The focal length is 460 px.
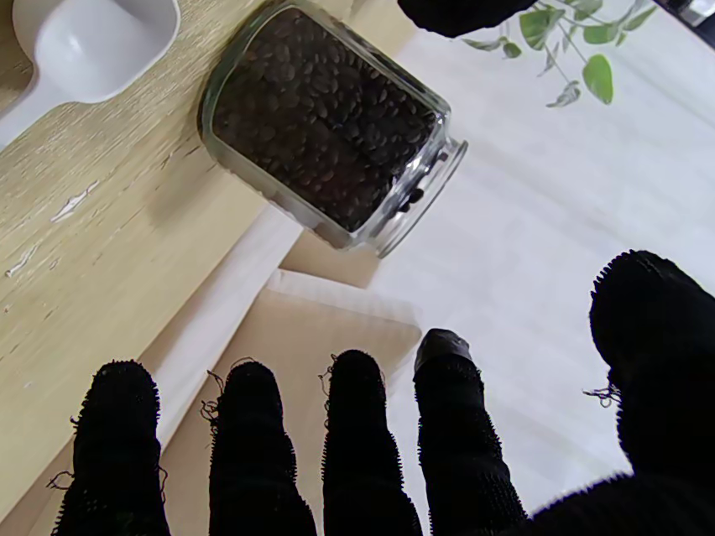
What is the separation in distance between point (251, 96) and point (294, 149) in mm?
37

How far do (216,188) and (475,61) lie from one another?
0.655 meters

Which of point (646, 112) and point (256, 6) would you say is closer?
point (256, 6)

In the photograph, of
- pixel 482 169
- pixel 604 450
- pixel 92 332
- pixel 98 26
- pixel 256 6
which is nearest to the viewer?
pixel 98 26

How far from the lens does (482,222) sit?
0.709 meters

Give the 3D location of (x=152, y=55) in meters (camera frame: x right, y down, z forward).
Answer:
(-0.070, -0.073, 0.156)

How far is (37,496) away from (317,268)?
0.395 metres

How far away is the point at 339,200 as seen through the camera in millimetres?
263

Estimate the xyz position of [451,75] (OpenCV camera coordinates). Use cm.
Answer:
(17.0, -35.0, 82.1)

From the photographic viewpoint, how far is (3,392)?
280 mm

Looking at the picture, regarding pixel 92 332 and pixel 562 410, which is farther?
pixel 562 410

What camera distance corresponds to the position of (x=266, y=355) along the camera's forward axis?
0.578 metres

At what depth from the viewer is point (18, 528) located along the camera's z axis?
47.4cm

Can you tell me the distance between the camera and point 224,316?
1.911 feet

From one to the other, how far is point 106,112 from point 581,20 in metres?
1.060

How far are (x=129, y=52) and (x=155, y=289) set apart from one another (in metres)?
0.306

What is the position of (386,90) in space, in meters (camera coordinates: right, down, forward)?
(0.016, -0.099, 0.253)

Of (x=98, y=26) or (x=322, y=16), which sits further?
(x=322, y=16)

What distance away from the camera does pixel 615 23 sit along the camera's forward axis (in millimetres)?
951

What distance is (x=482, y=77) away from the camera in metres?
0.837

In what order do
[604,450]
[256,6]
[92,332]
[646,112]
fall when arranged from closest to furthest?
[256,6], [92,332], [604,450], [646,112]

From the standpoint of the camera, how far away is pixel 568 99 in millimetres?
866

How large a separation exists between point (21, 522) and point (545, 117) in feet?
3.103
